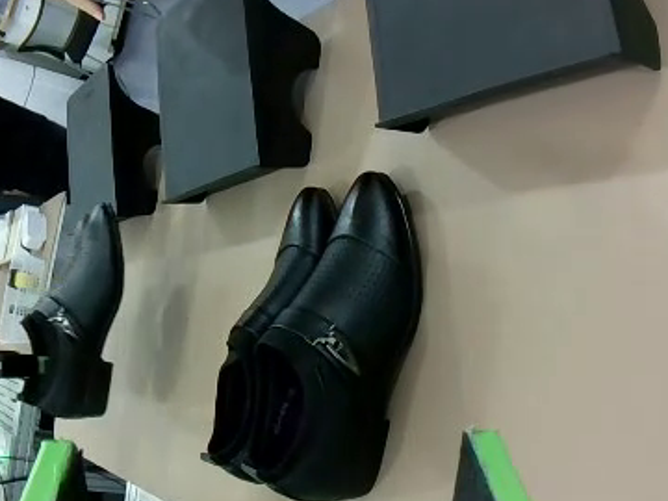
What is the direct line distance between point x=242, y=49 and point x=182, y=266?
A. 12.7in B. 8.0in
A. 12.7in
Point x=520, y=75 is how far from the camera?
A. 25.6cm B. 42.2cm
B. 42.2cm
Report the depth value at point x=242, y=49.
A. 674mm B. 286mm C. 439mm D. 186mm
A. 674mm
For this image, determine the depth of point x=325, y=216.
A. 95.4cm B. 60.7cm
B. 60.7cm
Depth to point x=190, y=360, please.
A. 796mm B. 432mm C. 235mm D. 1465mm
A. 796mm
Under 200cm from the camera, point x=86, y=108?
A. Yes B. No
A. Yes
